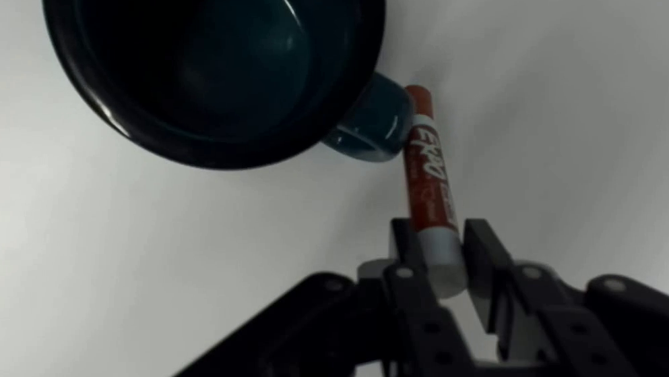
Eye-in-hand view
### what is distance of the spot at <294, 88> to the camera
No need to be exact.
23cm

### what is distance of the spot at <597, 202> to the camera
No need to be exact.
30cm

### what is distance of the marker seen at <431, 175> to the camera
No need to be exact.
19cm

### what is distance of the spot at <73, 168> to the camera
No need to be exact.
24cm

